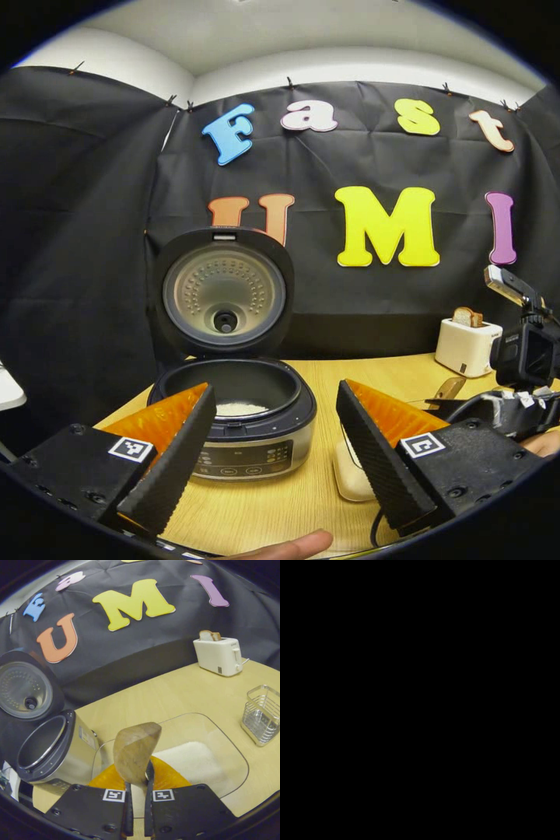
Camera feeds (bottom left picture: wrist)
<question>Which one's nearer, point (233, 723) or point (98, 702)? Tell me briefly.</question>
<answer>Of point (233, 723) and point (98, 702), the camera is closer to point (233, 723).</answer>
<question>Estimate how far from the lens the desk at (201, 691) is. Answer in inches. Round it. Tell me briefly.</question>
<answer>The desk at (201, 691) has a depth from the camera of 17 in.</answer>
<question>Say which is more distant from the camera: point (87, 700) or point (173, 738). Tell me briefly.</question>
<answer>From the camera's viewpoint, the farther of point (87, 700) and point (173, 738) is point (87, 700).</answer>
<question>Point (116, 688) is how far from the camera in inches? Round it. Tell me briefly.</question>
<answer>Seen from the camera, point (116, 688) lies at a depth of 30 in.</answer>
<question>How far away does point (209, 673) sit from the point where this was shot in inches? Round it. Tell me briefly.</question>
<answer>The camera sees point (209, 673) at a depth of 21 in.</answer>
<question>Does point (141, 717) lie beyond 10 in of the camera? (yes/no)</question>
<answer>yes</answer>
